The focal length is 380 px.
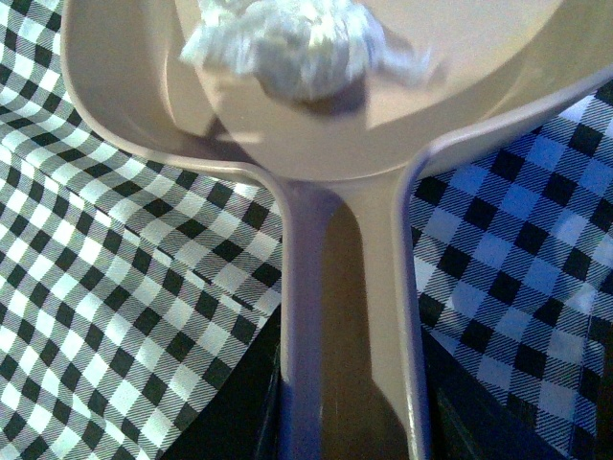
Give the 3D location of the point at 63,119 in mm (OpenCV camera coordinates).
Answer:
(-139, -66, 217)

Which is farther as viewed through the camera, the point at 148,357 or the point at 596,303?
the point at 148,357

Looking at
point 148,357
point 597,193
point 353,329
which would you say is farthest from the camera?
point 148,357

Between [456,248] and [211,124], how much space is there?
0.379 ft

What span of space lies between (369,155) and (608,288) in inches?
3.99

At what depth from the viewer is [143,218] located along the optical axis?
0.570ft

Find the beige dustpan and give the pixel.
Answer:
(135, 106)

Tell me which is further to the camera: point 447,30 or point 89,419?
point 89,419

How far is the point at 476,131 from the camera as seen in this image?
0.259ft

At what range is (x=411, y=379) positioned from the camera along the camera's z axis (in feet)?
0.24

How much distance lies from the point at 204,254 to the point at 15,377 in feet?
0.42

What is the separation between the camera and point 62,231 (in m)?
0.20

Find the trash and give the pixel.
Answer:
[298, 43]

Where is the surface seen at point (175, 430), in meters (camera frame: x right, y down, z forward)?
(-0.054, 0.081, 0.158)

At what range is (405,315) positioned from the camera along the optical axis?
0.07 m

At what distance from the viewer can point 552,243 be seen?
5.52 inches

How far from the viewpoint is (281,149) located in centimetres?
15.7

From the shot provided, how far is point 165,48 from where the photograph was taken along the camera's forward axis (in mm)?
179

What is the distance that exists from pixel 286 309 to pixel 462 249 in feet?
0.30
